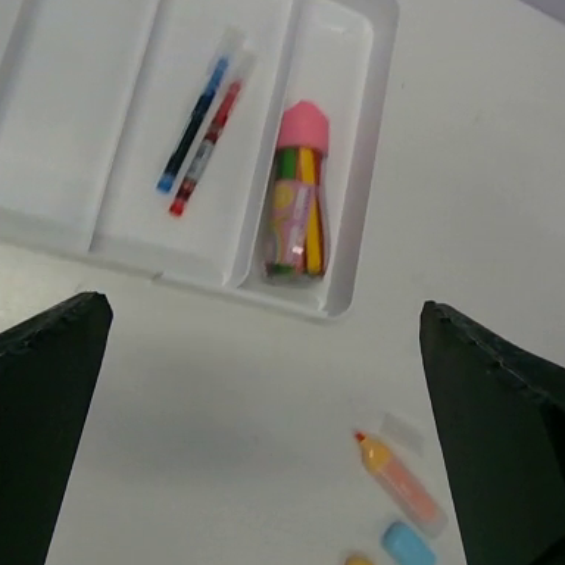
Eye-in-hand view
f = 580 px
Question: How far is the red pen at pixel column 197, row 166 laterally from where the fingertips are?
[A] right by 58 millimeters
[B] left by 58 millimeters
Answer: B

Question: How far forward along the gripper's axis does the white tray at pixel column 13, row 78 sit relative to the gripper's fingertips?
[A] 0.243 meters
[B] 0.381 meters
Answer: A

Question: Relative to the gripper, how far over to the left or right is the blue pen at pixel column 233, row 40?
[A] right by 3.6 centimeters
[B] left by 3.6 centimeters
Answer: B

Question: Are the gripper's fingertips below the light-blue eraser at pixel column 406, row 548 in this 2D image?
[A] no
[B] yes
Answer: A

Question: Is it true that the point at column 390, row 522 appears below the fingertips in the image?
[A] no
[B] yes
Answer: B

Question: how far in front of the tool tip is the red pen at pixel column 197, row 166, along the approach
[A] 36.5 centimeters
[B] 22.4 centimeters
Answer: B

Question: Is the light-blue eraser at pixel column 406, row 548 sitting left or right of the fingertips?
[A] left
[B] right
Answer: B

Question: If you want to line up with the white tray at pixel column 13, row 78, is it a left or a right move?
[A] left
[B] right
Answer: A

